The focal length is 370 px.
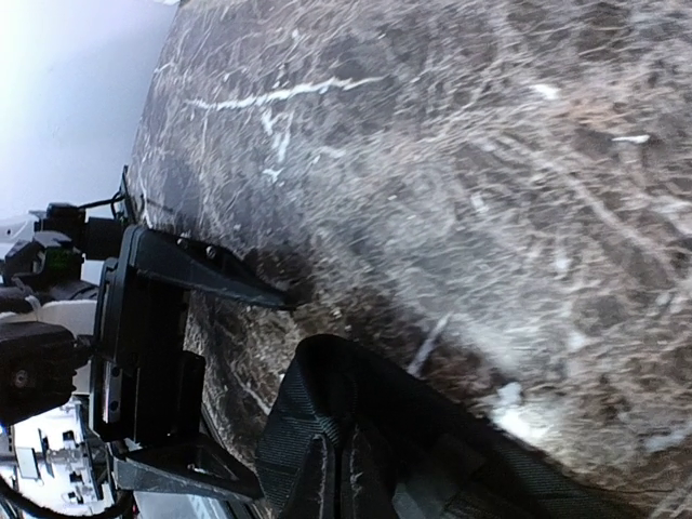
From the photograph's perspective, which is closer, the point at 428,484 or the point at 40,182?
the point at 428,484

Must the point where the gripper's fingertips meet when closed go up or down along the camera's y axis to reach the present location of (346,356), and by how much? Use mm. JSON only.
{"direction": "up", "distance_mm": 20}

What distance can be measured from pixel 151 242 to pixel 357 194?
96 millimetres

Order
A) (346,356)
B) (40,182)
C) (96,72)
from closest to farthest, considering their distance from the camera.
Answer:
(346,356) < (96,72) < (40,182)

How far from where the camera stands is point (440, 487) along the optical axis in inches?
3.66

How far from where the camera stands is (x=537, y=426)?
0.283ft

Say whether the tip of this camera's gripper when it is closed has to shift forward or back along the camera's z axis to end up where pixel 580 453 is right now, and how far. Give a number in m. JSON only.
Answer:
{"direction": "back", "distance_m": 0.018}

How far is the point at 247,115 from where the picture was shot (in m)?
0.224

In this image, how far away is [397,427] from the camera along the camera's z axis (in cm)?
10.5

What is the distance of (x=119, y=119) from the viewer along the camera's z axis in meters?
0.556

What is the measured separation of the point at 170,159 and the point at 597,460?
406 millimetres

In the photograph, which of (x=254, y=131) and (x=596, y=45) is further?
(x=254, y=131)

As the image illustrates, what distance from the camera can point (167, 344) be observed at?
0.632ft

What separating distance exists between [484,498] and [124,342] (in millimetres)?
166

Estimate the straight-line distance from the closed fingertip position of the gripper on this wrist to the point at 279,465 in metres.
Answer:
0.018

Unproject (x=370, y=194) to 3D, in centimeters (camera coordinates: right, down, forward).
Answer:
(1.3, -2.5, 14.0)

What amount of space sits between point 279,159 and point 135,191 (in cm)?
40.5

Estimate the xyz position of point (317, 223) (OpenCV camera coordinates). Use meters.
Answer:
(-0.008, -0.016, 0.163)

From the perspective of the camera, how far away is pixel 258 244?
0.201 metres

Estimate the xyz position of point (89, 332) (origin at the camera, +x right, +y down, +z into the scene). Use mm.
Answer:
(-140, 41, 176)

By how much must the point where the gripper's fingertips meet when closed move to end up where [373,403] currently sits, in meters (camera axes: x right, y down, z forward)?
(0.012, -0.007, 0.017)

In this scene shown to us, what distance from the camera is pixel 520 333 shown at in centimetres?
9.4

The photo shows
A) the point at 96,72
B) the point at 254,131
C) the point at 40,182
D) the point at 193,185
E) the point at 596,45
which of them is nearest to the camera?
the point at 596,45

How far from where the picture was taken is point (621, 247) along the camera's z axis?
0.242 ft

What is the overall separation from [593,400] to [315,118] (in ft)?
0.525

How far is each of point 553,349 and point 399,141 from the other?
0.088m
